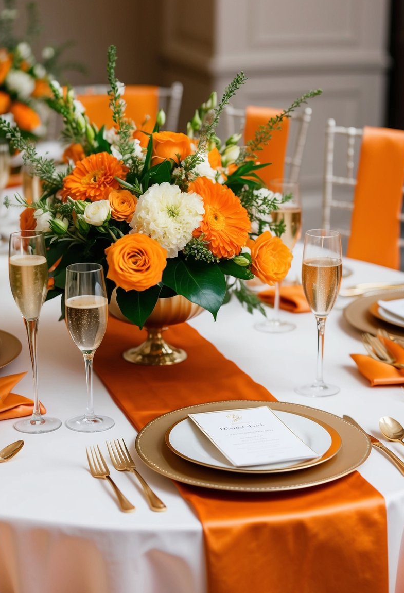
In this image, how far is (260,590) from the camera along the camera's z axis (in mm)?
930

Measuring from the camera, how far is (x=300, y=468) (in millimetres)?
980

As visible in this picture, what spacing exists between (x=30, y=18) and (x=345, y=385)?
343 cm

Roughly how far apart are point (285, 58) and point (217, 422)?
4040 millimetres

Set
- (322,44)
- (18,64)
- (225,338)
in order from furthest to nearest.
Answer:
(322,44) → (18,64) → (225,338)

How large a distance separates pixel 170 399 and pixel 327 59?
4.04 metres

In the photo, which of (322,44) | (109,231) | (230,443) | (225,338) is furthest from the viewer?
(322,44)

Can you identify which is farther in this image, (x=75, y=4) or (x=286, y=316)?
(x=75, y=4)

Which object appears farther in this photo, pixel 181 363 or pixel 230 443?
pixel 181 363

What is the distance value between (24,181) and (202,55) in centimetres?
294

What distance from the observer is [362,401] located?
126 cm

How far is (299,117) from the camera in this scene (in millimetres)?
2850

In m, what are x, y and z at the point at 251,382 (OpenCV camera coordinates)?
(0.08, 0.15, 1.33)

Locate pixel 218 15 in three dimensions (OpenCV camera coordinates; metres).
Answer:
(0.10, -1.66, 4.57)

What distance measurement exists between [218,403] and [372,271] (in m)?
0.89

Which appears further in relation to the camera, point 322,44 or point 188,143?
point 322,44

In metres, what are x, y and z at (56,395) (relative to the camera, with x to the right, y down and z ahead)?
(-0.24, 0.17, 1.29)

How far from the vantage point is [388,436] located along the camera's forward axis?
1128 mm

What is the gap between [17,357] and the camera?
4.59 ft

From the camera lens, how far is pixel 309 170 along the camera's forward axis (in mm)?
5078

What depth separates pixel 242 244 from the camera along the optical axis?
49.0 inches

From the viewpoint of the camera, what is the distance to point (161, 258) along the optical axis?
1150 mm

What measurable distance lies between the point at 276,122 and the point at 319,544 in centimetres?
73
